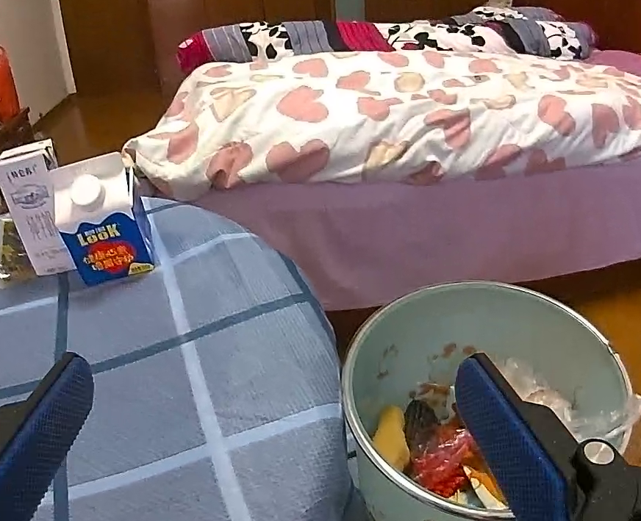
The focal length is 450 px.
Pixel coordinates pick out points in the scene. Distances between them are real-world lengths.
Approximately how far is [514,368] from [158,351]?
1.051 feet

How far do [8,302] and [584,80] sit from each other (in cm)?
145.3

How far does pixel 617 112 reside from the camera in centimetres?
90.9

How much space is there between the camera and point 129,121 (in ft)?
9.43

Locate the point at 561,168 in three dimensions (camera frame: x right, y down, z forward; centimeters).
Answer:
(54.8, -19.5, 90.4)

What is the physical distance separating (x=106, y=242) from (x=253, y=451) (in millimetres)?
234

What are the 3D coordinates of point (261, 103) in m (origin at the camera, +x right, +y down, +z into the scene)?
(-0.113, -0.308, 0.853)

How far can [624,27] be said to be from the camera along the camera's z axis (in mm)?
1619

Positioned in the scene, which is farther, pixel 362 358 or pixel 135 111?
pixel 135 111

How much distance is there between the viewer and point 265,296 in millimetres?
356

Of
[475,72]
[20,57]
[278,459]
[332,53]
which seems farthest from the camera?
[20,57]

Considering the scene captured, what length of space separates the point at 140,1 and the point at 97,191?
3657mm

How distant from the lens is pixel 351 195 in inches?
34.03

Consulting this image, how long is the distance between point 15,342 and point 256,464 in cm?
24.5

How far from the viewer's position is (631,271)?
1271 millimetres

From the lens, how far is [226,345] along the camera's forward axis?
0.32 meters

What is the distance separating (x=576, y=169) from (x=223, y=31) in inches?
51.86

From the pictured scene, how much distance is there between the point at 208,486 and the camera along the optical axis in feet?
0.74

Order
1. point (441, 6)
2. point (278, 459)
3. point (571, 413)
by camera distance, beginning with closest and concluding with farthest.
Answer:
1. point (278, 459)
2. point (571, 413)
3. point (441, 6)

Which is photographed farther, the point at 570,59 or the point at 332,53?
the point at 570,59

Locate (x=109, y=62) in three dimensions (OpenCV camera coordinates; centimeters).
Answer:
(-180.2, -170.3, 334.5)

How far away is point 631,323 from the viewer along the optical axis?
1103mm

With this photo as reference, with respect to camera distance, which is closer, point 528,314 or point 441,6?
point 528,314
